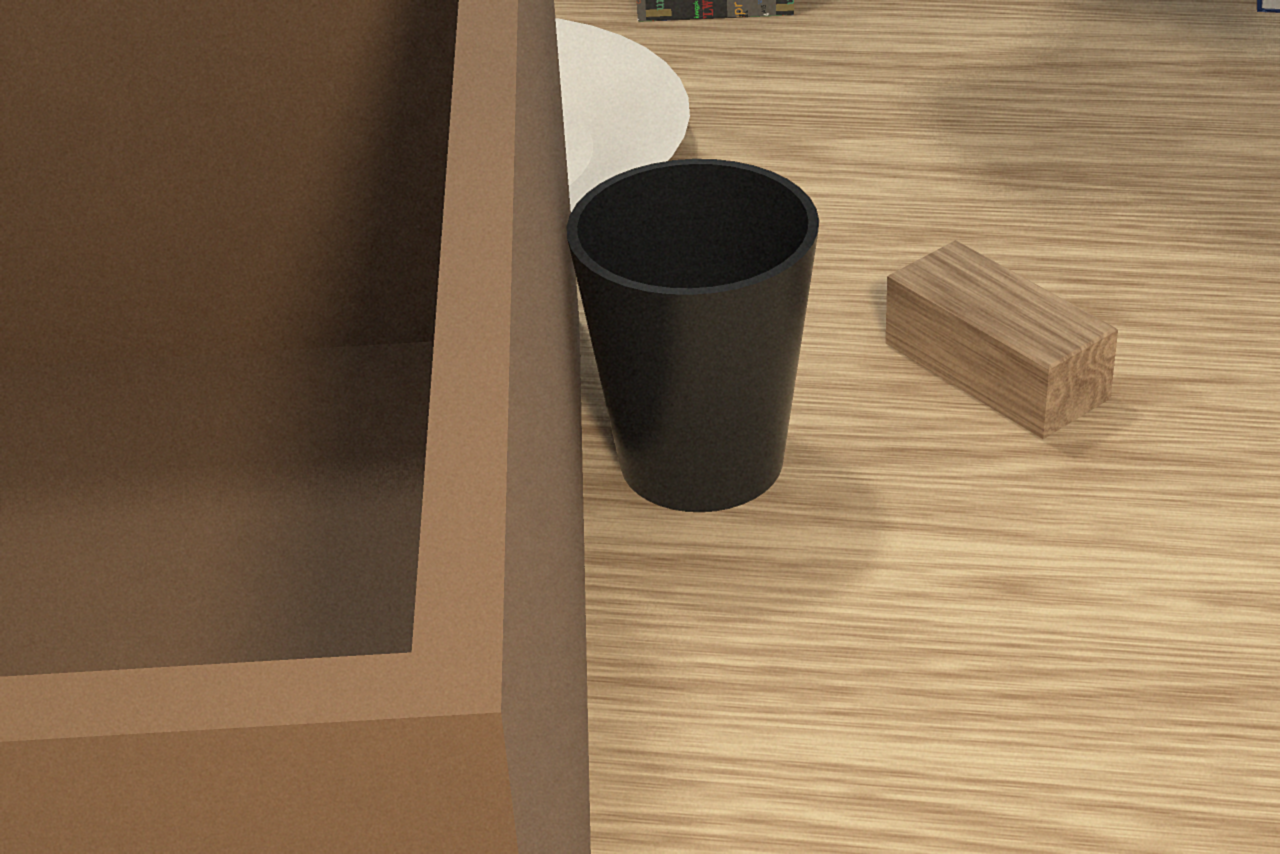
Q1. Check whether the spot at column 928, row 173 lies at a greater depth than the spot at column 228, row 45. (yes/no)
A1. yes

Q2. Depth ordering question: the spot at column 466, row 203 in front of the cup at column 696, row 346 relative to the camera? (yes/no)
A2. yes

Q3. does the spot at column 668, row 155 sit closer to the lens than the block at column 1000, row 338 does
(yes/no)
A3. no

